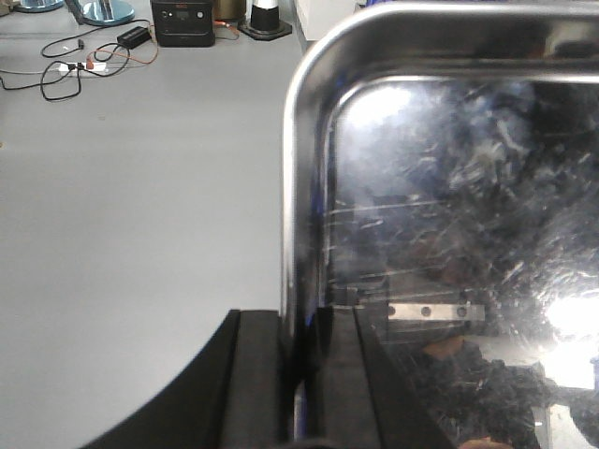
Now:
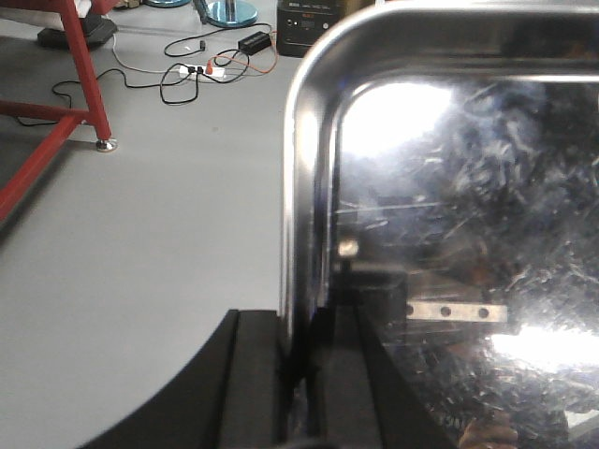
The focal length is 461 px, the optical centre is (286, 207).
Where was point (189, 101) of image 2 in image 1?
[72, 96]
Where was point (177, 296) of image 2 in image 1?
[95, 312]
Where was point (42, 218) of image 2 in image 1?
out of view
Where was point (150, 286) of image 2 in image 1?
[62, 307]
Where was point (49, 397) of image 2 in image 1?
out of view
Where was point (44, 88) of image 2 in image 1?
out of view
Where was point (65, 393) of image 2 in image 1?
out of view
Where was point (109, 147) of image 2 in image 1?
out of view
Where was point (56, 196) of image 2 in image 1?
out of view
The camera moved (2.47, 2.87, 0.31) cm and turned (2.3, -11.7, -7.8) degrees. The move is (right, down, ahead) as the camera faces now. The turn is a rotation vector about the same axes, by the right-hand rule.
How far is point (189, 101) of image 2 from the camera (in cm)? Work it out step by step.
Same point in image 1: (72, 96)
Lens distortion: small
With the camera's turn undone = (72, 96) rotated by (-2.3, 11.7, 7.8) degrees = (193, 102)
Parallax in x = 193 - 189 = 4 px, too small to triangulate
Depth by eye ≈ 237.1 cm
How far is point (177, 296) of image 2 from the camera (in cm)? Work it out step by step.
Same point in image 1: (95, 312)
Lens distortion: small
With the camera's turn undone = (95, 312) rotated by (-2.3, 11.7, 7.8) degrees = (184, 305)
Parallax in y = 305 - 296 = 9 px, too small to triangulate
Depth by eye ≈ 138.3 cm
